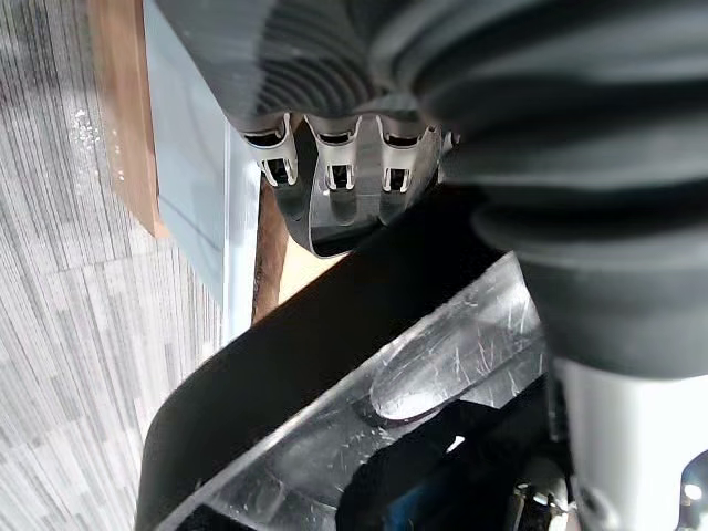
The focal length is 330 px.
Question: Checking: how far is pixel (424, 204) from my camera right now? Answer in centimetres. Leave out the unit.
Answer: 11.1

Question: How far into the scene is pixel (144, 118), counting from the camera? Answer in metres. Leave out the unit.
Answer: 0.431

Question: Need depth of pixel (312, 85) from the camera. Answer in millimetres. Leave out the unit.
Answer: 72

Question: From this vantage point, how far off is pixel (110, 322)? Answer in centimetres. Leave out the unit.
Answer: 82.7

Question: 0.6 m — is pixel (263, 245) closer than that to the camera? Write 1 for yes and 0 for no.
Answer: 1

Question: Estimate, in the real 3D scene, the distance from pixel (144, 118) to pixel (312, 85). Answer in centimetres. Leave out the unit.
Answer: 48.0

